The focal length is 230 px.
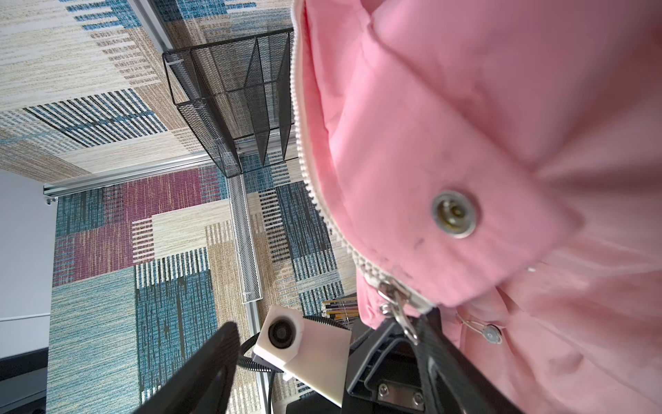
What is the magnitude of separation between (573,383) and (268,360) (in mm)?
279

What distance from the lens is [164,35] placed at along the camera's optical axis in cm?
42.9

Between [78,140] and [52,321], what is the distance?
19.05 inches

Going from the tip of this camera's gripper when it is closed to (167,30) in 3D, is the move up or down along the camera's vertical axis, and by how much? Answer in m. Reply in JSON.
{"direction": "up", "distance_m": 0.356}

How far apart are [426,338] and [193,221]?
0.85 m

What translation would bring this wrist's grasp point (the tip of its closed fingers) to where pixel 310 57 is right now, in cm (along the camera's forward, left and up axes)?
(1.2, 0.7, 11.3)

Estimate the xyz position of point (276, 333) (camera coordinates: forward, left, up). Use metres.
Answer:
(0.180, 0.039, -0.094)

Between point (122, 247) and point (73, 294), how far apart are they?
16.3cm

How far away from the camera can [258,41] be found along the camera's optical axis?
20.12 inches

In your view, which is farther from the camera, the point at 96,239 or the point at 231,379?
the point at 96,239

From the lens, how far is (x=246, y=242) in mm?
720

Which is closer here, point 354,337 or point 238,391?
point 354,337

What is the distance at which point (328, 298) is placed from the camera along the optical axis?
750 millimetres

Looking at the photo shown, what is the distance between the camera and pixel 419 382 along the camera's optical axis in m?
0.15

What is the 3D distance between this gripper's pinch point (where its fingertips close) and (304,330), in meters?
0.10

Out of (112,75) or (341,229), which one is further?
(112,75)

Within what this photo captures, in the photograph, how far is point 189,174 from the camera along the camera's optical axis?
0.83m

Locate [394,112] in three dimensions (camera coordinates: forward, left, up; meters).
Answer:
(0.073, -0.021, 0.027)

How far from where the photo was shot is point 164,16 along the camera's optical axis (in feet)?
1.45

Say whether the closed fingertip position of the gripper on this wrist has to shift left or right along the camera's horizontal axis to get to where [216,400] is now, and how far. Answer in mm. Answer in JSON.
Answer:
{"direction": "left", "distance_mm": 37}

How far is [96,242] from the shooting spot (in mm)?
733

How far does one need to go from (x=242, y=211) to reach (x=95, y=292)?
1.562 ft

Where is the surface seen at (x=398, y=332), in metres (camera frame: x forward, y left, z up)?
(0.115, -0.035, -0.059)

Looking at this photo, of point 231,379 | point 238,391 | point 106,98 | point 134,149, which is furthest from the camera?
point 134,149

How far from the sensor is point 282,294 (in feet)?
2.43

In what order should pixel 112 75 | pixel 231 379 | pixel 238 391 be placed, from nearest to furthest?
pixel 231 379, pixel 112 75, pixel 238 391

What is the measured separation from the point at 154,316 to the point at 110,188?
43.4 cm
